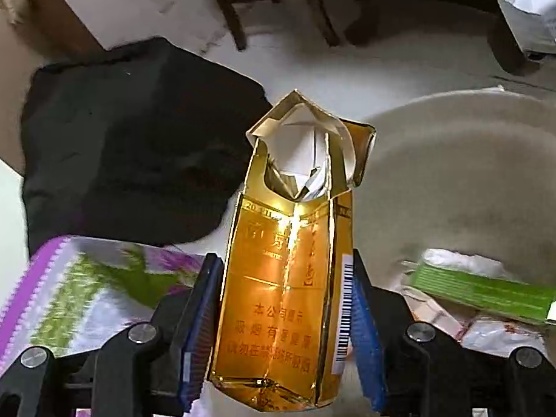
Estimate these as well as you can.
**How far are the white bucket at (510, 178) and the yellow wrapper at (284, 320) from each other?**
about 0.184 metres

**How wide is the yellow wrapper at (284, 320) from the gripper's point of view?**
about 0.037 metres

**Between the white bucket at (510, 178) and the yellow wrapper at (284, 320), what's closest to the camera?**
the yellow wrapper

